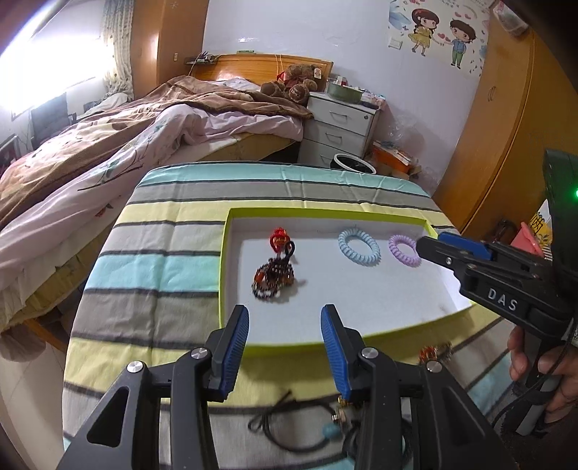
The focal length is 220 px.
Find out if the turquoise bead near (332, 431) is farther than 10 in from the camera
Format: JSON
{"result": false}
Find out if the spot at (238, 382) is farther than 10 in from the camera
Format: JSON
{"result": false}
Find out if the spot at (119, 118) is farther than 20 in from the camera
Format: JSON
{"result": true}
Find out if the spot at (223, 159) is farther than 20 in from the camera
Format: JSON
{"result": true}
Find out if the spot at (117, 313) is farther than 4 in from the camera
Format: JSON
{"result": true}
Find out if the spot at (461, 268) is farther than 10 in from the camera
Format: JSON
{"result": false}
